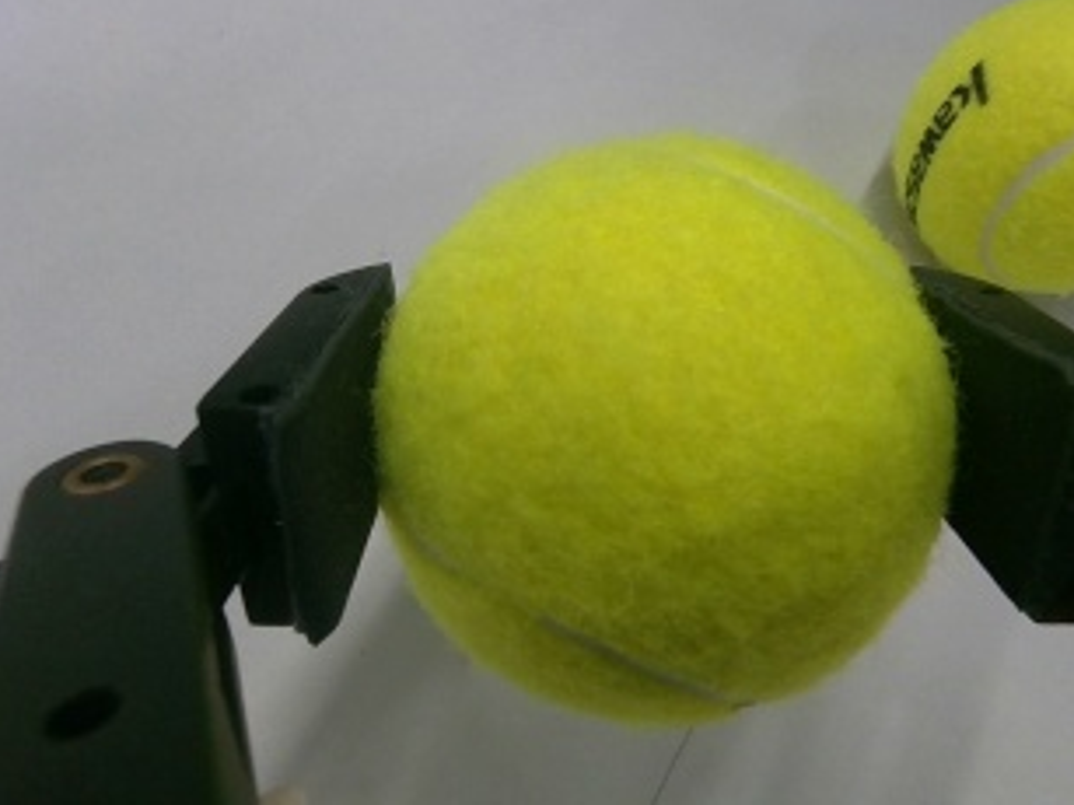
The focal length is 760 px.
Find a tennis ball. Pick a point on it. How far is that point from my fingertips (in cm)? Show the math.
Where the fingertips would meet: pixel (631, 352), depth ≈ 10.8 cm
Tennis ball: pixel (662, 400), depth ≈ 7.6 cm
Ahead = object depth − fingertip depth = 7.6 − 10.8 = -3.2 cm
Right of the fingertips ≈ 0.2 cm
Down from the fingertips ≈ 0.6 cm
Total distance = √(ahead² + right² + down²) = √((-3.2)² + 0.2² + 0.6²) = 3.3 cm
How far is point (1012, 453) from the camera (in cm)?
8.7
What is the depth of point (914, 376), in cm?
8.4
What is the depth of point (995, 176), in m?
0.15
